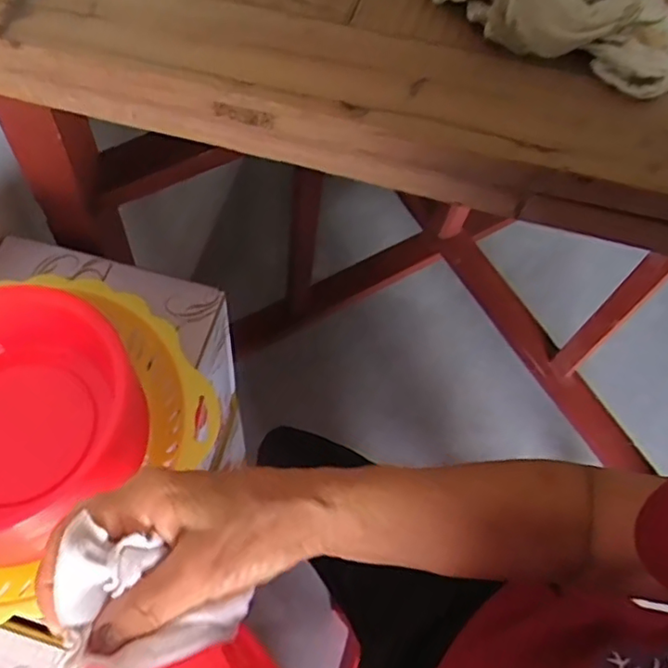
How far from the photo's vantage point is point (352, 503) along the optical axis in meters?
0.291

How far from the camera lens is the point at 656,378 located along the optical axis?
4.187ft

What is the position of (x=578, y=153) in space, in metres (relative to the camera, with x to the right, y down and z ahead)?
(0.129, -0.096, 0.329)

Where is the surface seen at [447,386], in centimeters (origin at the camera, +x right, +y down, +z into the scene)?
(20.4, 9.4, 112.9)

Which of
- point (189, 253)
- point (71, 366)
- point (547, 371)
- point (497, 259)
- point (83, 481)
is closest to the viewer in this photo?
point (83, 481)

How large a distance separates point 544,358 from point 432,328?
0.692 feet

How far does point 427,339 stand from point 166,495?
34.96 inches

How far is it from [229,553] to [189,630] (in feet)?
0.110

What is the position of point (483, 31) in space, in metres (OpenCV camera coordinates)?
(0.090, -0.182, 0.366)

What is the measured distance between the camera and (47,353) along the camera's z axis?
0.423 m

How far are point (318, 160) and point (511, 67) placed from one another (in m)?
0.125

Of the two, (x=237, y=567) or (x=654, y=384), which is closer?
(x=237, y=567)

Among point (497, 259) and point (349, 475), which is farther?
point (497, 259)

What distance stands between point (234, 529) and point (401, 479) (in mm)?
93

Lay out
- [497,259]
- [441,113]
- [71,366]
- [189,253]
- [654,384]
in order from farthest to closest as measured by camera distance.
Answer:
[189,253]
[654,384]
[497,259]
[71,366]
[441,113]

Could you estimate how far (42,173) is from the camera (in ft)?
1.618

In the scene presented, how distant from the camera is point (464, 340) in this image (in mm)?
1127

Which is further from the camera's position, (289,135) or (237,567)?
(289,135)

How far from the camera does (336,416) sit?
3.525 ft

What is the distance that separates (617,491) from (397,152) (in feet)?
0.714

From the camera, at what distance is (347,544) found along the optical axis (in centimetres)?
29.7

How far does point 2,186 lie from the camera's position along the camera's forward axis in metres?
0.533

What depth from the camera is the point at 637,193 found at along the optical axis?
33.3 centimetres
